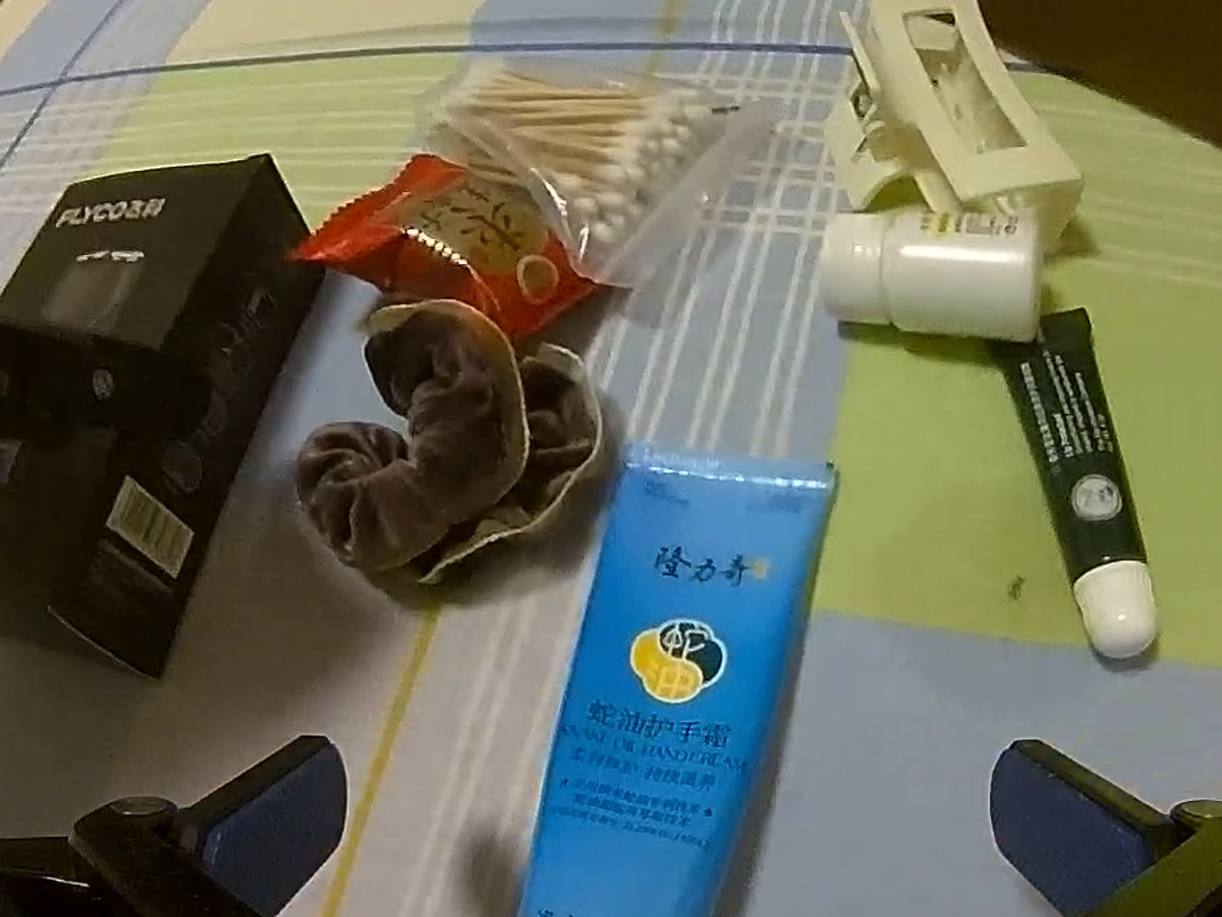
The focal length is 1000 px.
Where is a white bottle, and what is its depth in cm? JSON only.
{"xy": [938, 271], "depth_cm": 20.1}
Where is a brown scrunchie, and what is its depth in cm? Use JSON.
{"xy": [456, 441], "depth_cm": 19.7}
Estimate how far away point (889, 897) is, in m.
0.17
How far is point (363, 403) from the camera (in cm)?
24.3
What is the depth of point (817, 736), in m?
0.19
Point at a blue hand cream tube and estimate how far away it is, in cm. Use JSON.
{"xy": [670, 694], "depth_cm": 18.1}
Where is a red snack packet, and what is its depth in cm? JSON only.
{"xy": [456, 251], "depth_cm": 22.3}
